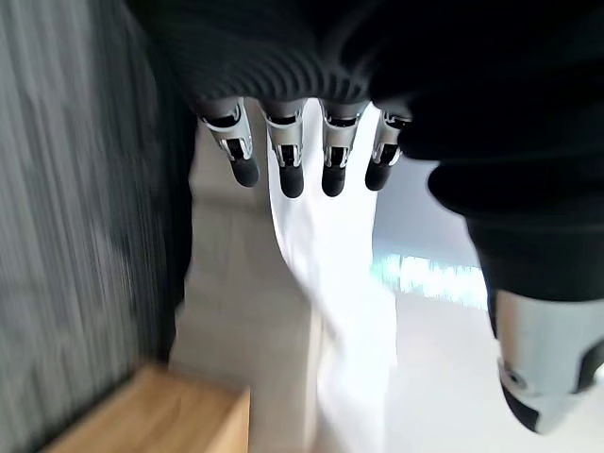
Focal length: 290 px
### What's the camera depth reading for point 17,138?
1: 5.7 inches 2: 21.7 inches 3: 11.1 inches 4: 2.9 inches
2

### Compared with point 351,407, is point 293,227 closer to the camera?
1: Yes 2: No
1

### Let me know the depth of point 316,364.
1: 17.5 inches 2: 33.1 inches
2

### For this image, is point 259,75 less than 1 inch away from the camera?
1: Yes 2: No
2

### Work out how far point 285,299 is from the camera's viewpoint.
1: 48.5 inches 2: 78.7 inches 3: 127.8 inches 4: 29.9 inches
4

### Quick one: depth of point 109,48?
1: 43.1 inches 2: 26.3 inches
2

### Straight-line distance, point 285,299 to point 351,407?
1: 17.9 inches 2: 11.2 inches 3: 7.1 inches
1

